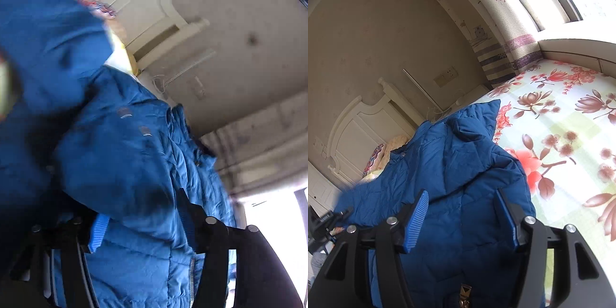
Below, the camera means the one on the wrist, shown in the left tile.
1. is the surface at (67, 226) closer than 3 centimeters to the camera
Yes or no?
no
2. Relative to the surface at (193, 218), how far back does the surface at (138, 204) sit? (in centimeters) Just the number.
2.0
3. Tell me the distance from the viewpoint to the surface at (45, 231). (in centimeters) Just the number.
6.0
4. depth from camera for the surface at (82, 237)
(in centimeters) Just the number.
6.4
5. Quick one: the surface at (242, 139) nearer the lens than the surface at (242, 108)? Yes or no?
yes
